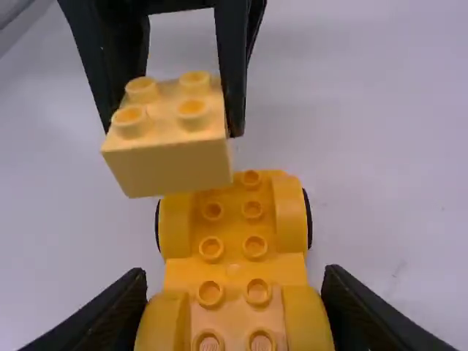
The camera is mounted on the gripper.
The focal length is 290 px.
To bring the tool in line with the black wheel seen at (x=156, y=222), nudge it left.
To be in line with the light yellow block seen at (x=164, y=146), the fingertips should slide 1.8cm to the left.
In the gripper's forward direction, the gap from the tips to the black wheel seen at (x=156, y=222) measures 2.3cm.
